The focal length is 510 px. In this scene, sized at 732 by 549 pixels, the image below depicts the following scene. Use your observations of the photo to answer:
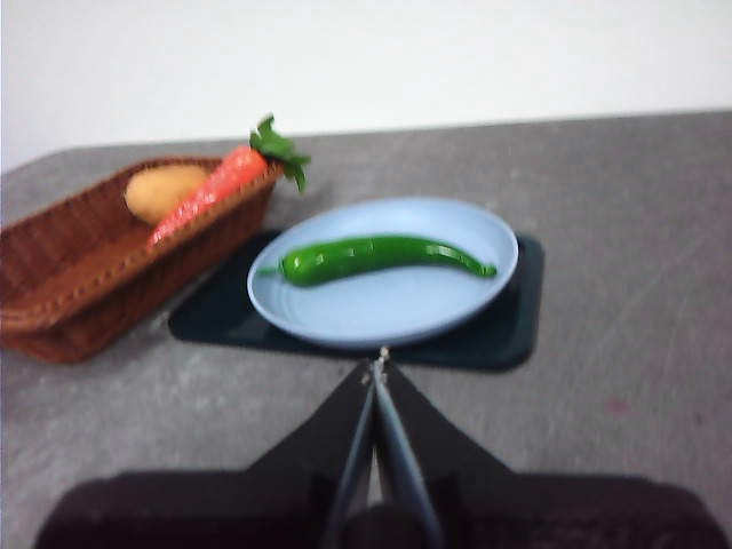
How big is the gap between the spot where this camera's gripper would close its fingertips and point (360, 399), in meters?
0.02

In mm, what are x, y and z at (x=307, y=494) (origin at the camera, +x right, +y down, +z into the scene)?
(-7, 24, 56)

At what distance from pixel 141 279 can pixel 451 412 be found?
24.1 centimetres

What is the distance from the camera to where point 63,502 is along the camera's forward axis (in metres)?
0.05

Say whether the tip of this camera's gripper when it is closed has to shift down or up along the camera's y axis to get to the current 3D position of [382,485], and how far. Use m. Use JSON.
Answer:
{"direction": "down", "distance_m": 0.018}

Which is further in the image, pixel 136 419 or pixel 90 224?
pixel 90 224

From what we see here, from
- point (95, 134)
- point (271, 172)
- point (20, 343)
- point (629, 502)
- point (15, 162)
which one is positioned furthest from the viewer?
point (15, 162)

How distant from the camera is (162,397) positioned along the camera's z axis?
32.8 cm

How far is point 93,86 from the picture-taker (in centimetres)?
86.8

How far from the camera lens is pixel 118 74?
0.84 meters

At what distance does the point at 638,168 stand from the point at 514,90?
0.780 feet

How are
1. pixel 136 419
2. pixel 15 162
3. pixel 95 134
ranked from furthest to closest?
1. pixel 15 162
2. pixel 95 134
3. pixel 136 419

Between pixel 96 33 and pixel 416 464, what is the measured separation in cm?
95.0

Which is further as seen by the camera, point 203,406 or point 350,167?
point 350,167

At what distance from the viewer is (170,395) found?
329 mm

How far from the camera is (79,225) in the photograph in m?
0.50

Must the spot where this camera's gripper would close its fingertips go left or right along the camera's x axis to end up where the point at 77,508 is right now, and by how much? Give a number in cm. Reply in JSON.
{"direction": "left", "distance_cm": 3.1}

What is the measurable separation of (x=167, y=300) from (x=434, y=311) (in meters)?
0.22

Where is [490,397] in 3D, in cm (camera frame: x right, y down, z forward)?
(6.4, 6.9, 28.8)

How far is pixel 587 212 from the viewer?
453 millimetres

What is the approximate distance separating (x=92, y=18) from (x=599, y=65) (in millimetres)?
748

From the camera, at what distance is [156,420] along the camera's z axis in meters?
0.31

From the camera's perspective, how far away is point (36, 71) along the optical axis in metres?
0.88

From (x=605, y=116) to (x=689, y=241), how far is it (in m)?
0.34

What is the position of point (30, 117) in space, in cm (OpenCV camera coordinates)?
(-62.3, -28.2, 93.4)

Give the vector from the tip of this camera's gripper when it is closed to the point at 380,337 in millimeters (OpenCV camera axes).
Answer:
(2, 10, 191)

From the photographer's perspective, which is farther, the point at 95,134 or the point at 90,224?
the point at 95,134
